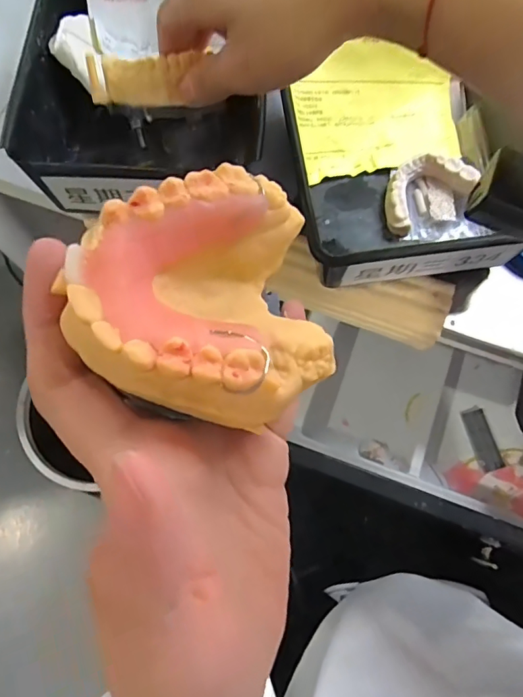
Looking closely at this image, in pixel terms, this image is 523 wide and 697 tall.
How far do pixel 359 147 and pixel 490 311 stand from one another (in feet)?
0.552

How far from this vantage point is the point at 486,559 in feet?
1.420

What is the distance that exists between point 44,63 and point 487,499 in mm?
523

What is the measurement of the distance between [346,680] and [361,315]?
0.233 metres

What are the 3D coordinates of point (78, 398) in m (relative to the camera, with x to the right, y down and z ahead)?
(-0.051, 0.014, 0.134)

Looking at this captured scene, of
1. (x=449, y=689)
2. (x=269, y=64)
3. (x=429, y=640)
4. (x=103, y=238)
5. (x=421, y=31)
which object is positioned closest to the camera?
(x=103, y=238)

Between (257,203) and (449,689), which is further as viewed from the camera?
(449,689)

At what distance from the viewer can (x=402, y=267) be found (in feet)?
1.028

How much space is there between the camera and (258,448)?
16.1cm

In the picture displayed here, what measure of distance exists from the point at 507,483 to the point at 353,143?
0.348 metres

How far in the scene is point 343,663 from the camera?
310mm

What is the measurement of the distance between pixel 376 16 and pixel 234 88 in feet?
0.236

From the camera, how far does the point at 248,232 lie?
0.143 metres

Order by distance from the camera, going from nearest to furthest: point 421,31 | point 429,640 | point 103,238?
point 103,238 → point 421,31 → point 429,640

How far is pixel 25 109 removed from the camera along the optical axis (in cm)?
31.4

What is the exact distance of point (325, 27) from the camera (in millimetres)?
207

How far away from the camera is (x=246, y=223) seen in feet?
0.463

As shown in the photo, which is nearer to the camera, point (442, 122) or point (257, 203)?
point (257, 203)

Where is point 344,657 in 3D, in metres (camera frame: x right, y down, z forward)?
(0.053, 0.200, 0.314)

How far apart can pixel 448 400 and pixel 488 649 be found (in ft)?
0.700

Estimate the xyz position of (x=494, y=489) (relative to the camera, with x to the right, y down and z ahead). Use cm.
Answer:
(22.8, 13.7, 47.6)

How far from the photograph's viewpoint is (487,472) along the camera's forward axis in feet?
1.567
